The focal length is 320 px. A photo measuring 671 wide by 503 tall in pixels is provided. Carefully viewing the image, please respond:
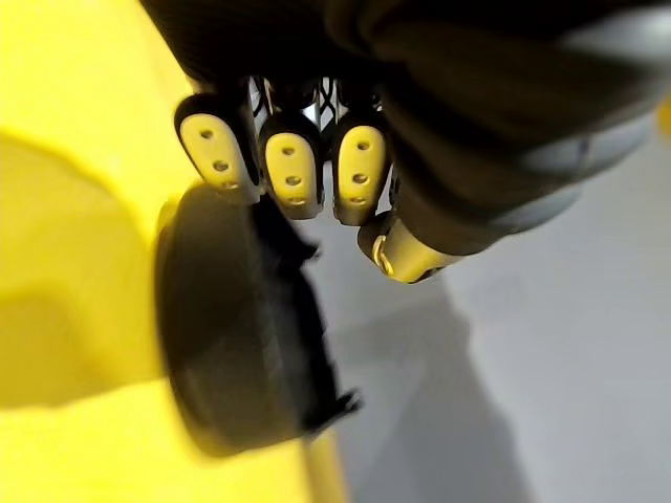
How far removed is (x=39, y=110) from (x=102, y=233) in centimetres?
4.4

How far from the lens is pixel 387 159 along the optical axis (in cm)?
8.9

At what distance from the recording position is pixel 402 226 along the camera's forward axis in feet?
0.274

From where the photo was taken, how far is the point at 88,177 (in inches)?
4.74

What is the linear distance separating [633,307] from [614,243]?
0.141 m

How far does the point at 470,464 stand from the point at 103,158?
2.243 feet

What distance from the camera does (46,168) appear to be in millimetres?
106

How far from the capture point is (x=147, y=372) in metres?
0.124

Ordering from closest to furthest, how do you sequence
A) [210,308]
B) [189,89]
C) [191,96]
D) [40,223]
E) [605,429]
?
[191,96]
[40,223]
[210,308]
[189,89]
[605,429]

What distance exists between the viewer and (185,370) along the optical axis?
0.128 metres

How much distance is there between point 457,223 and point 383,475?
640 millimetres

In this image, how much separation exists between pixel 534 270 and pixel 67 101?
2.545ft

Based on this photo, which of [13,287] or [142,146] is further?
[142,146]

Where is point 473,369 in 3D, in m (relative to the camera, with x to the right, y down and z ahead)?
(0.259, 0.222, 0.634)

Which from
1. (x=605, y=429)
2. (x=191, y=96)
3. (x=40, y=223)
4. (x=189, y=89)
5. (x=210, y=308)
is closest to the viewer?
(x=191, y=96)

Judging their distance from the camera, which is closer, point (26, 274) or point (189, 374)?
point (26, 274)

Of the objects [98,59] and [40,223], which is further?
[98,59]

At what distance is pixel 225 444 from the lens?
137 mm

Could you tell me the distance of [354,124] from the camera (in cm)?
8.1

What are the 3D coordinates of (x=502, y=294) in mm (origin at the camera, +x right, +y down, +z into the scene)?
(342, 78, 684)

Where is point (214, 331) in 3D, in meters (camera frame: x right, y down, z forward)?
(-0.053, 0.030, 0.130)

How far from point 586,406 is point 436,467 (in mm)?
303

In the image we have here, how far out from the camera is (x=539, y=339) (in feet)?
2.101
